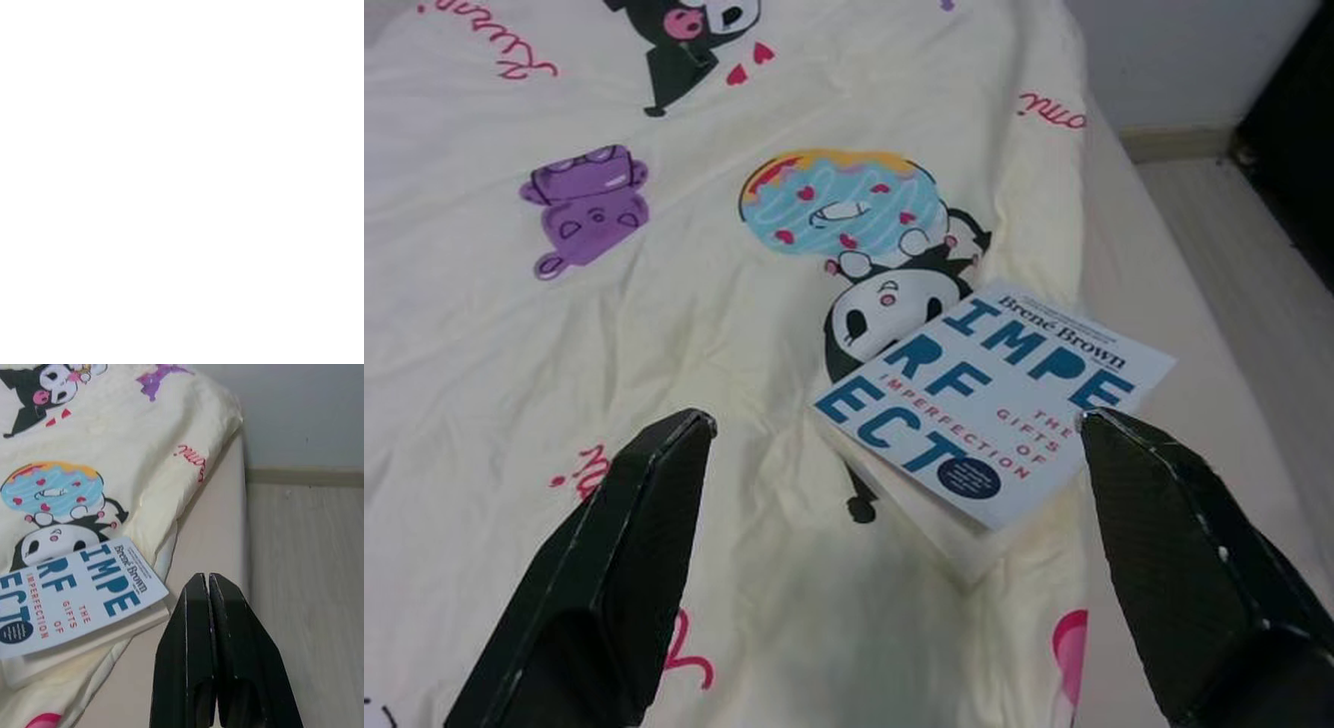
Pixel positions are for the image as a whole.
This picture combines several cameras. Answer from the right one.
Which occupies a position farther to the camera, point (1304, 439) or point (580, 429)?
point (1304, 439)

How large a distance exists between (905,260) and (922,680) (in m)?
0.267

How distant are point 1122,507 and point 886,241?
0.369 m

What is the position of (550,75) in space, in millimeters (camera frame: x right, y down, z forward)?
(-265, -250, 525)

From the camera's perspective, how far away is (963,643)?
0.320 m

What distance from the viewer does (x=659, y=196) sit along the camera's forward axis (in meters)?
0.451

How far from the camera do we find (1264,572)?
0.069 meters

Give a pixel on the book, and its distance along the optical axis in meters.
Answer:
(994,402), 0.382 meters

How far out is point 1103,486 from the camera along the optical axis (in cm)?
10.2

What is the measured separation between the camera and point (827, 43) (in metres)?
0.559

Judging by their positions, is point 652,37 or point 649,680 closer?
point 649,680

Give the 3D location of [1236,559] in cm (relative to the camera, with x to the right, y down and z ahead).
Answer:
(4.3, 2.2, 7.1)

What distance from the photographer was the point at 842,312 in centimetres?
42.2

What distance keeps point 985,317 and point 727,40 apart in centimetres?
36.7

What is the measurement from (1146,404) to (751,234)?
309mm

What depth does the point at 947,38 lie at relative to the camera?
549mm

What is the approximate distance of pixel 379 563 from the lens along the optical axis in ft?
0.973

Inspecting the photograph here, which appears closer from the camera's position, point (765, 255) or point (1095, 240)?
point (765, 255)
